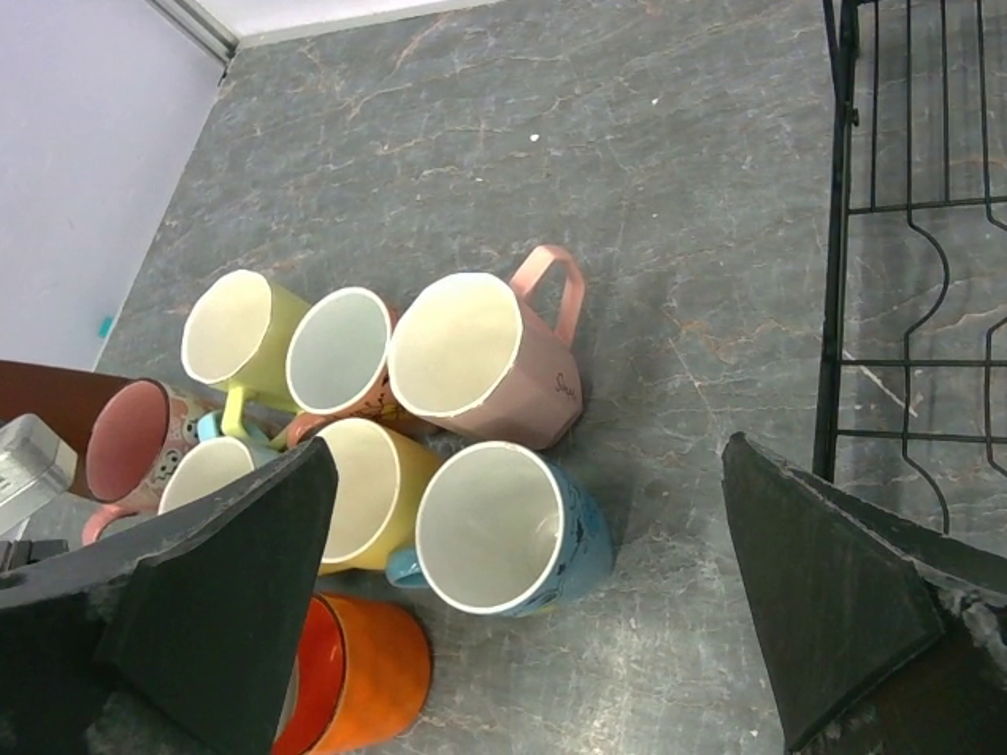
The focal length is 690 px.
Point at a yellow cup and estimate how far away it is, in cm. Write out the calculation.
Pixel: (245, 314)
Edge pixels: (234, 437), (250, 271)
Span in the image = √((250 - 234)² + (437 - 271)²) = 167 px
Real span ≈ 11.2 cm
Depth = focal length · real span / span in the image = 690 · 11.2 / 167 = 46.3 cm
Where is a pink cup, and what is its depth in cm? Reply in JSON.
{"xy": [143, 436], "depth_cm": 44.8}
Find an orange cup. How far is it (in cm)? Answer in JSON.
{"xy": [362, 659], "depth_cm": 37.0}
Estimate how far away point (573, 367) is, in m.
0.42
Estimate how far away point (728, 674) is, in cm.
35.1
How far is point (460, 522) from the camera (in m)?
0.35
